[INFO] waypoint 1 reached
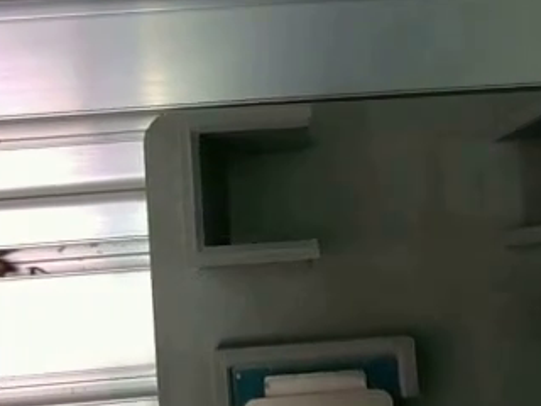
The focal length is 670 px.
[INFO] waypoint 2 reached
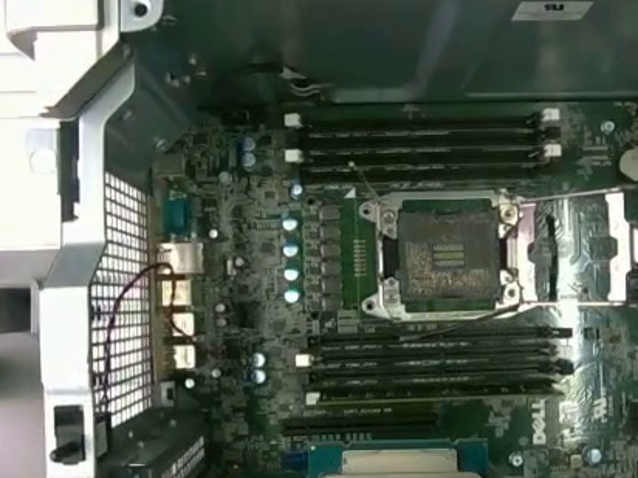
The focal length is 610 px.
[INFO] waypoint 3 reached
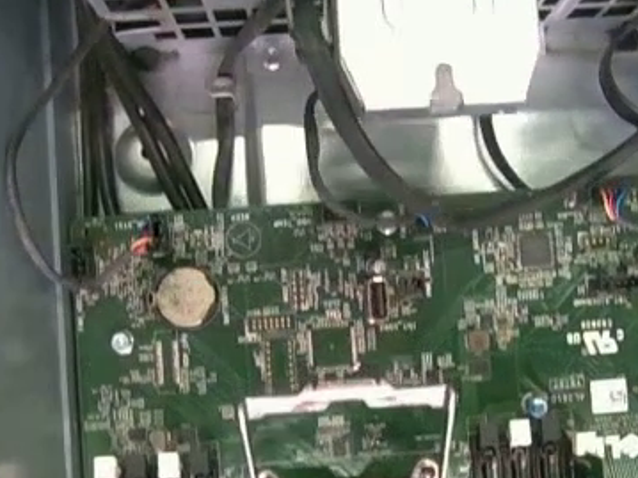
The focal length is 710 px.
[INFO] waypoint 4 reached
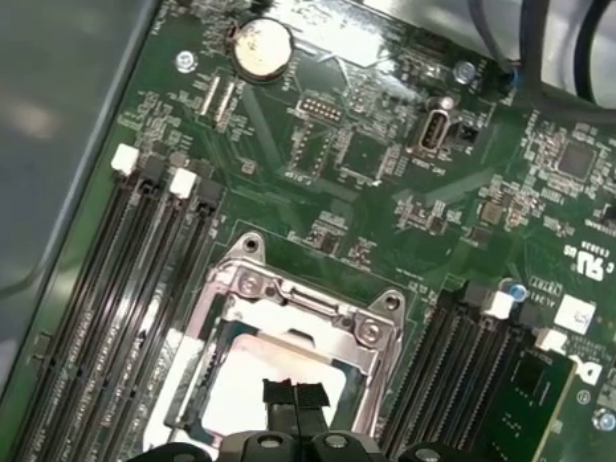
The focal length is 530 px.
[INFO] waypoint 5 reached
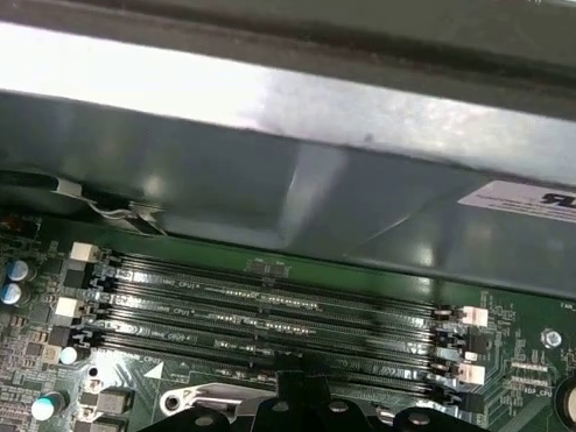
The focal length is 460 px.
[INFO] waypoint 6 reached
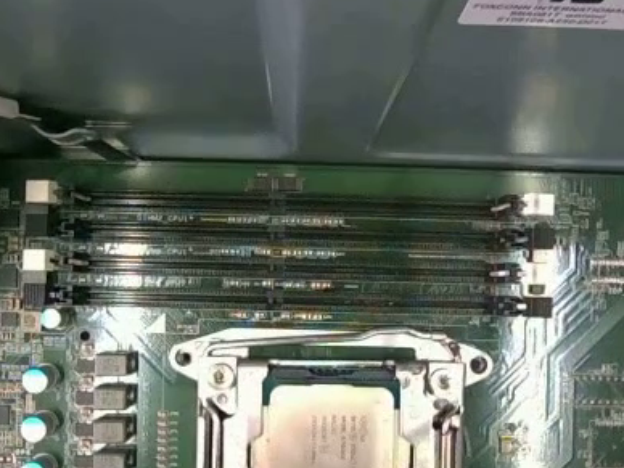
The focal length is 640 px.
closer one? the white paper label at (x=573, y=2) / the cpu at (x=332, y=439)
white paper label
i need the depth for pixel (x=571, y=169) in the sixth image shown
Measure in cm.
21.1
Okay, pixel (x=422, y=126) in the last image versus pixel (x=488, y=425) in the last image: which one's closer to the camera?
pixel (x=422, y=126) in the last image
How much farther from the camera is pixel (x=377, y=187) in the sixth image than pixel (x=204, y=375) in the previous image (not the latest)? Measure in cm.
2.7
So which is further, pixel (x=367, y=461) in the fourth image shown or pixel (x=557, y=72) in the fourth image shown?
pixel (x=557, y=72) in the fourth image shown
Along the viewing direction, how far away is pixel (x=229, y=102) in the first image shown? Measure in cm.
21.0
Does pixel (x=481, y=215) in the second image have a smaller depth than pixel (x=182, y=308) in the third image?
No
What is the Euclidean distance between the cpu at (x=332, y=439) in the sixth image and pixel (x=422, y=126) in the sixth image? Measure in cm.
9.8
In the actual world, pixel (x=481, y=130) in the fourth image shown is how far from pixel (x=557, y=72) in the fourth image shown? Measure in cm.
4.6
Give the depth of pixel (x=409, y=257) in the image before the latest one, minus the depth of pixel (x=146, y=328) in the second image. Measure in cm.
-15.7
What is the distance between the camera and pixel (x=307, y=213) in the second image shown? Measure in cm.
36.3
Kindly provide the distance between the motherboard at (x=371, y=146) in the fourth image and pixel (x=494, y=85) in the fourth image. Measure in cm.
5.1
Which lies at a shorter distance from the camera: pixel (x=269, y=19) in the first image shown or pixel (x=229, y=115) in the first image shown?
pixel (x=229, y=115) in the first image shown
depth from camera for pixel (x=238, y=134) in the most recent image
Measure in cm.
18.7
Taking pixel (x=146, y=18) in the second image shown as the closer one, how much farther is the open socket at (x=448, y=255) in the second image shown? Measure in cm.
13.3
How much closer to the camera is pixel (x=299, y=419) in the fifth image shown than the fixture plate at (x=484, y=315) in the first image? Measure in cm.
9.5
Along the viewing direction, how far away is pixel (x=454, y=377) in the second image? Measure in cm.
34.9
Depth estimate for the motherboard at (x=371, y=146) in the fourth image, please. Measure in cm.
19.5
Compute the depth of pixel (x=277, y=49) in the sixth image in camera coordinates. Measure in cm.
12.5
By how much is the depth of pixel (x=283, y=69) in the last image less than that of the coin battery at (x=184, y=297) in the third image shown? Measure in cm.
10.8
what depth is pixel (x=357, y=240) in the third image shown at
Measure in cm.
25.1
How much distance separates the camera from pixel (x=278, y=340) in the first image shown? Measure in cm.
19.9
